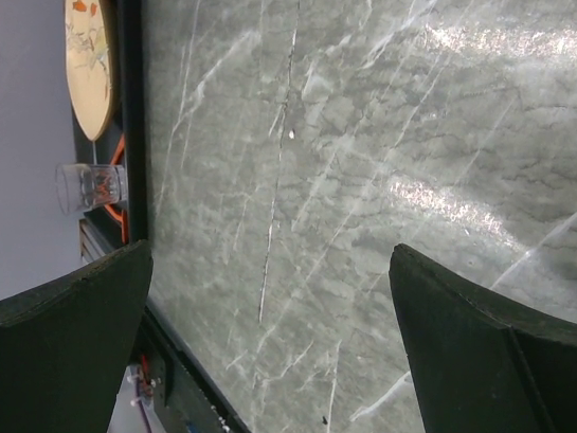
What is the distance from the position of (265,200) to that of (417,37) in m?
0.15

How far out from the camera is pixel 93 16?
0.50 m

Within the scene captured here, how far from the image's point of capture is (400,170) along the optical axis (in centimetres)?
19.6

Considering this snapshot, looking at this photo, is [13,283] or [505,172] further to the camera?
[13,283]

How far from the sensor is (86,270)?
0.11 metres

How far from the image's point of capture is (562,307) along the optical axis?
15.1 cm

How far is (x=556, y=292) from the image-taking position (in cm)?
15.2

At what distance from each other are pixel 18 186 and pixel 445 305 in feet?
2.40

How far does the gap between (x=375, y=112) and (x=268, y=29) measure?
4.02 inches

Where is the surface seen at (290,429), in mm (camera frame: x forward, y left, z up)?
(306, -1, -154)

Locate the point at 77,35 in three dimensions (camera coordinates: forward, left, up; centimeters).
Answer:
(53.7, 28.1, 24.1)

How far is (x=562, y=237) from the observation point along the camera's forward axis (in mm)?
147

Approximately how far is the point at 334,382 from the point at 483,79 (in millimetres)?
190

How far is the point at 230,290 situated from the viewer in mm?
346

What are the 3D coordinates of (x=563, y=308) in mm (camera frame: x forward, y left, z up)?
(151, -99, -33)

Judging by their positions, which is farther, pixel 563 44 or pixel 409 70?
pixel 409 70

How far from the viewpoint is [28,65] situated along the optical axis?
59.8cm

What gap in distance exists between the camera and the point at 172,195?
1.346ft

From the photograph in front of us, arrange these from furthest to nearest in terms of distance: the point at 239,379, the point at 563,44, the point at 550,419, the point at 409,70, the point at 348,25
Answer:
the point at 239,379
the point at 348,25
the point at 409,70
the point at 563,44
the point at 550,419

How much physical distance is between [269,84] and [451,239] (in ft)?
0.49

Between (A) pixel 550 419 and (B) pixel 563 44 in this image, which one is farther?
(B) pixel 563 44

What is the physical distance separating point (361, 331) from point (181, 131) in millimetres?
242

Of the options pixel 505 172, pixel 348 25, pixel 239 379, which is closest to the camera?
pixel 505 172
